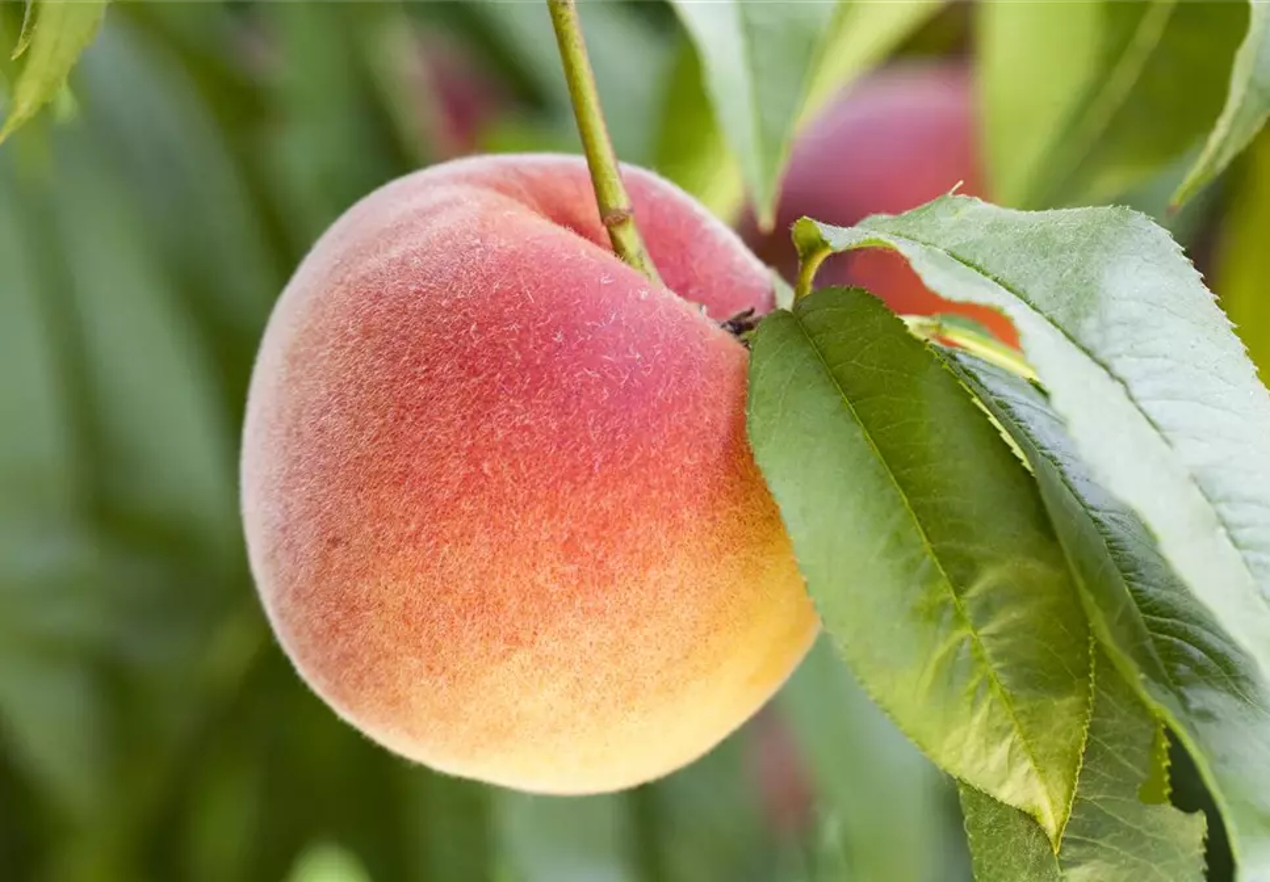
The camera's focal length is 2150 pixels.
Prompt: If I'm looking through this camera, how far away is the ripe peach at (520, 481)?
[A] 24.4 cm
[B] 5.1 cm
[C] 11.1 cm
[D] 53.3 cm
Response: A

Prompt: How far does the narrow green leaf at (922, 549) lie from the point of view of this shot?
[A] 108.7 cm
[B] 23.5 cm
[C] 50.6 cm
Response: B

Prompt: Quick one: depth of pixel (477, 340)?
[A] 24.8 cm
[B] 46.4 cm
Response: A

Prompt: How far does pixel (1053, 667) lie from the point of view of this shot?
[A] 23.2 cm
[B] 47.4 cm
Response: A

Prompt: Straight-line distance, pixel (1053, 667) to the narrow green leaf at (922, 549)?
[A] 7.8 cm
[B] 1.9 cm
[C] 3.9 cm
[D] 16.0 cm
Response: B

